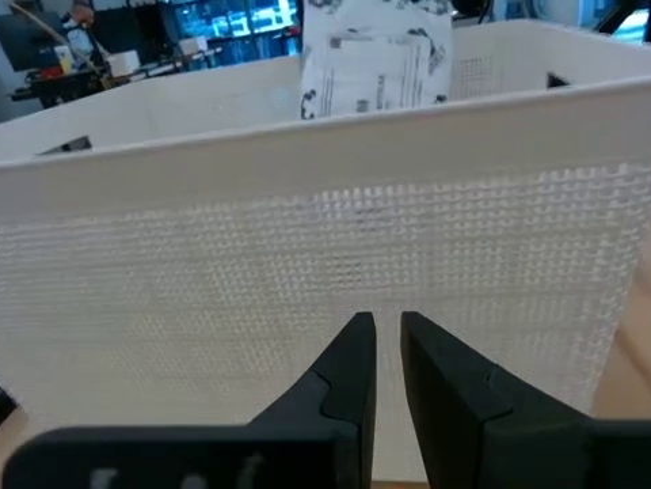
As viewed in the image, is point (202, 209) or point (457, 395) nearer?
point (457, 395)

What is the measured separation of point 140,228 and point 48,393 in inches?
5.98

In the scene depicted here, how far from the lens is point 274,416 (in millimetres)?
61

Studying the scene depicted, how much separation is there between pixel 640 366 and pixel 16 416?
0.491m

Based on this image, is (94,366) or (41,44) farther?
(41,44)

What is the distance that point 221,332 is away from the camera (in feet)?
0.670

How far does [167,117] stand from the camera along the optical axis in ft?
1.407

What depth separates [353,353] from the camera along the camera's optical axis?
81mm

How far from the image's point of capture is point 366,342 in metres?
0.087

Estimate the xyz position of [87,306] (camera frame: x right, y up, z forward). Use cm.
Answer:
(-11.5, -3.0, 21.5)

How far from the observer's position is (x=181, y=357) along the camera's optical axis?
22.1 centimetres

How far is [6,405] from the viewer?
0.374 metres

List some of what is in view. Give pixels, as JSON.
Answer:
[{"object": "packet", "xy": [372, 61]}, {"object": "basket", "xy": [311, 232]}]

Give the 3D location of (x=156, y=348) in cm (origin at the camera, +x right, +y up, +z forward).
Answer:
(-8.4, -5.2, 22.2)

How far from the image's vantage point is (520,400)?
0.062 metres

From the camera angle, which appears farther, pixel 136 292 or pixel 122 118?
pixel 122 118

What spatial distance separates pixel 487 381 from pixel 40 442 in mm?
58

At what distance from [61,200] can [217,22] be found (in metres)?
5.253
